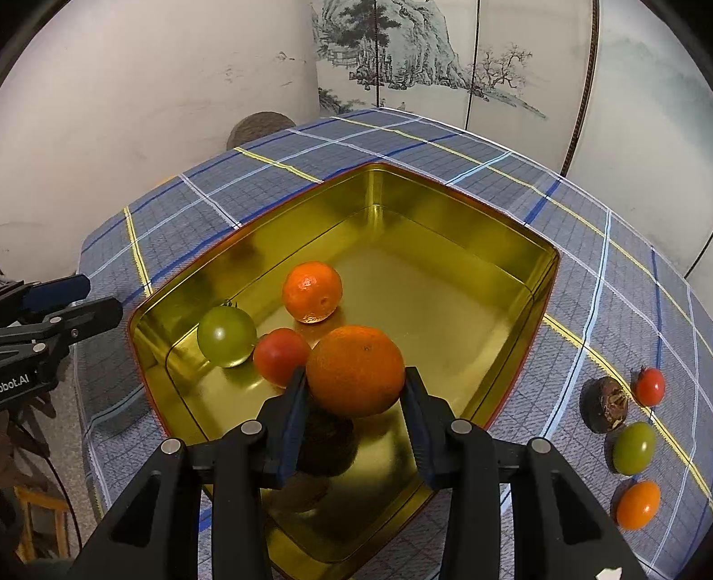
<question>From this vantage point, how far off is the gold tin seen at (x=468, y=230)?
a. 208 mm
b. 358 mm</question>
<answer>a. 208 mm</answer>
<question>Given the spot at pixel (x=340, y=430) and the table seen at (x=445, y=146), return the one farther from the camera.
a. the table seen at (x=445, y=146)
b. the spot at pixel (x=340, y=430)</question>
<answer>a. the table seen at (x=445, y=146)</answer>
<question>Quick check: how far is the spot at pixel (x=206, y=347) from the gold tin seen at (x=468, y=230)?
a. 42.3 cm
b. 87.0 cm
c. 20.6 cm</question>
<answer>c. 20.6 cm</answer>
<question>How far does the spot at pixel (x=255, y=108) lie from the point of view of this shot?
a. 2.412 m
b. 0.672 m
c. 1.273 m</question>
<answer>c. 1.273 m</answer>
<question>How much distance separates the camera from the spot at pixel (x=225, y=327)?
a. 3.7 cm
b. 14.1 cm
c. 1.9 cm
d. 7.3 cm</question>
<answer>b. 14.1 cm</answer>
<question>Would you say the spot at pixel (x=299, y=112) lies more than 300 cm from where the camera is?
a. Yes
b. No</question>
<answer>b. No</answer>
